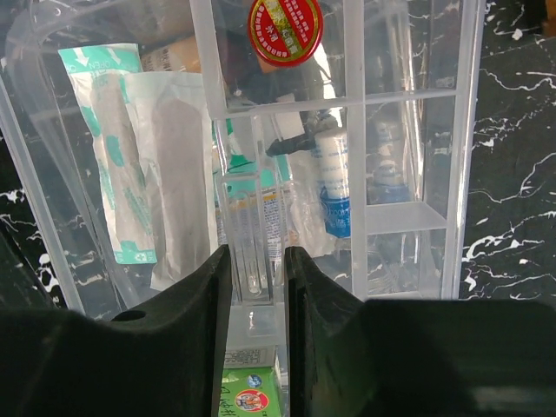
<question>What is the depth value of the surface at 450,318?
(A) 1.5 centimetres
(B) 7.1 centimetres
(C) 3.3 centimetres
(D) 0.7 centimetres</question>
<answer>C</answer>
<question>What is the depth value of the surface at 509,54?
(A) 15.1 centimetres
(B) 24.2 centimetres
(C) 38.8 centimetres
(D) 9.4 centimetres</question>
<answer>B</answer>
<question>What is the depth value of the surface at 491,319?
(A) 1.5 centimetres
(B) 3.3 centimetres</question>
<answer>B</answer>
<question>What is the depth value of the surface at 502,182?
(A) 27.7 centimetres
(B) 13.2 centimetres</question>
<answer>A</answer>
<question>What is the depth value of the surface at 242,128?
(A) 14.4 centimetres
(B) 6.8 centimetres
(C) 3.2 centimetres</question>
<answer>A</answer>
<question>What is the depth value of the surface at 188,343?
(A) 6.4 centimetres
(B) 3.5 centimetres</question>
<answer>A</answer>
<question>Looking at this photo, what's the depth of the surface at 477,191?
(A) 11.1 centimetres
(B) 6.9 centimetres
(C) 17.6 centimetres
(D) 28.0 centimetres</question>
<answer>D</answer>
